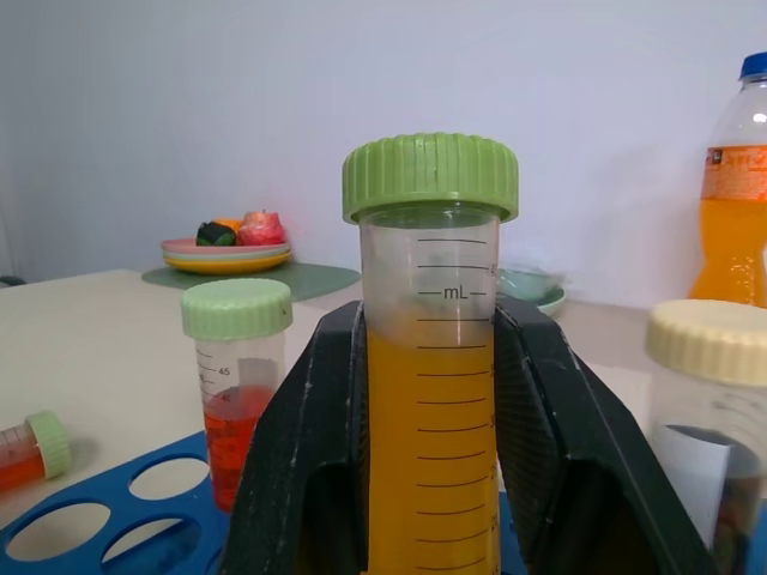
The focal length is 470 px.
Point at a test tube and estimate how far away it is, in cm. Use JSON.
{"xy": [36, 454], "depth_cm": 23.5}
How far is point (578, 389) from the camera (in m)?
0.065
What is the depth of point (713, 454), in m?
0.121
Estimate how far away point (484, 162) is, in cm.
7.9
